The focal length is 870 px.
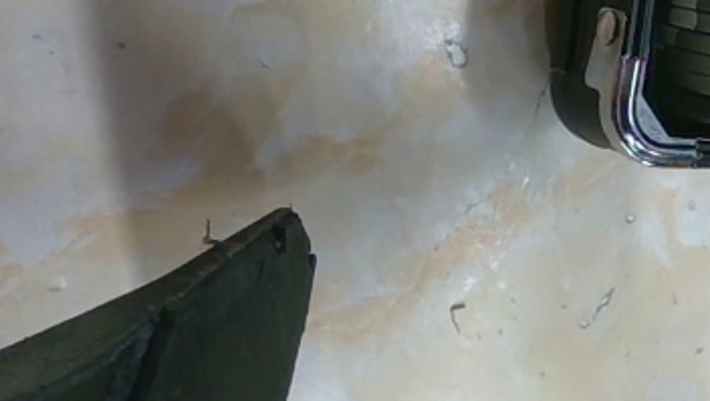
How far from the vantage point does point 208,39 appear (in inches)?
6.12

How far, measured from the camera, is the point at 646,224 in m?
0.192

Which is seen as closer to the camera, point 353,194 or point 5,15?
point 5,15

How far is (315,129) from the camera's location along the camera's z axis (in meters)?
0.165

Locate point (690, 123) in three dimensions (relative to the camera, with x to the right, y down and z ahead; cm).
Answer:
(5.9, -1.3, 14.5)

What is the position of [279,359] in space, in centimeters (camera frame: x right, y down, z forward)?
(-1.1, 2.4, 14.0)

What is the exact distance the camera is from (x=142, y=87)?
15.5 centimetres

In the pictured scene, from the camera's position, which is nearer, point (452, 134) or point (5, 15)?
point (5, 15)

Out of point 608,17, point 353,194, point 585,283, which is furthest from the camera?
point 585,283

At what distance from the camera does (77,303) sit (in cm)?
16.3

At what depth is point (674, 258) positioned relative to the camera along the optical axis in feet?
0.645

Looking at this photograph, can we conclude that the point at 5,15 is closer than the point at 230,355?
No

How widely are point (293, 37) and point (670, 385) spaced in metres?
0.125

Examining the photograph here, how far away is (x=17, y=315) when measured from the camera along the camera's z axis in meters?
0.161

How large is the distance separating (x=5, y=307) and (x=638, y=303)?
0.418 ft

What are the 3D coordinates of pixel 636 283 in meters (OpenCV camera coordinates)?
(0.065, 0.020, 0.195)

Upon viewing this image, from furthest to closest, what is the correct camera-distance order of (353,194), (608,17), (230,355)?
(353,194) > (608,17) > (230,355)

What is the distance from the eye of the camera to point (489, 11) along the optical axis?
0.549 ft

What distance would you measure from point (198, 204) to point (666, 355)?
0.115 metres

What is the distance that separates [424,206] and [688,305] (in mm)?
75

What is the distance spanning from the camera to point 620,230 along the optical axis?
19.0 centimetres

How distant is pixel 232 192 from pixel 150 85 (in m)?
0.024
